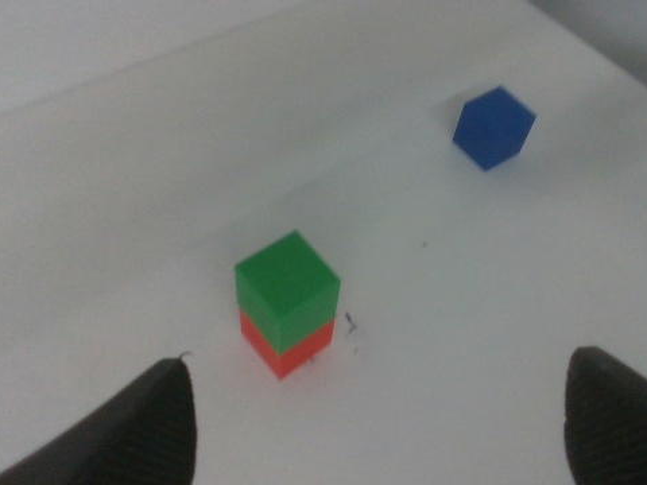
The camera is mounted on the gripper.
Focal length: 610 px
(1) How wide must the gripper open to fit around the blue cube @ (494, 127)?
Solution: Something like 7.1 cm.
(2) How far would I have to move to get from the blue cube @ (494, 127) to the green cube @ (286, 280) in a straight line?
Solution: Just about 27.8 cm.
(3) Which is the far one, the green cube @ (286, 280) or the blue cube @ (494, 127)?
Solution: I'd go with the blue cube.
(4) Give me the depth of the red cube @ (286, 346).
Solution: 42.7 cm.
